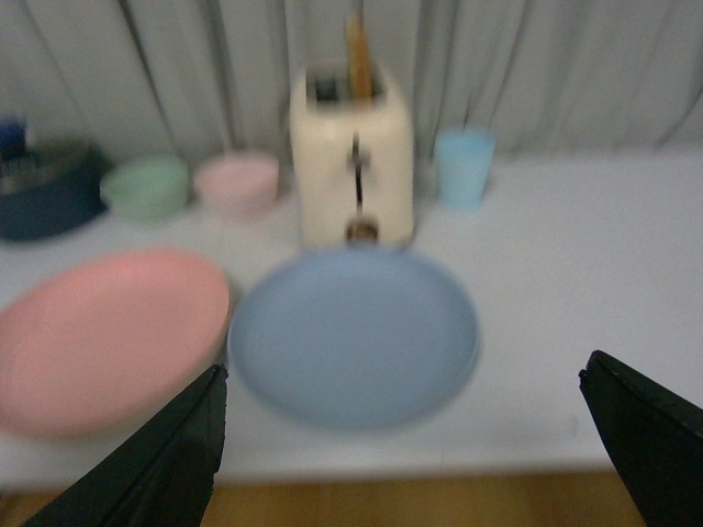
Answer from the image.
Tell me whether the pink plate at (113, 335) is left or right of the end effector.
left

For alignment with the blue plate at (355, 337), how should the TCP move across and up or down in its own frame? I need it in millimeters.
left: 6 mm and down: 196 mm

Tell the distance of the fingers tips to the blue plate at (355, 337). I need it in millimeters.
about 320 mm

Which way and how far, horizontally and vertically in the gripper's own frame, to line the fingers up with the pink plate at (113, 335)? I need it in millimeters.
left: 249 mm and down: 208 mm

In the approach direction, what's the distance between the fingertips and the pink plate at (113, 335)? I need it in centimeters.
about 26.9 cm

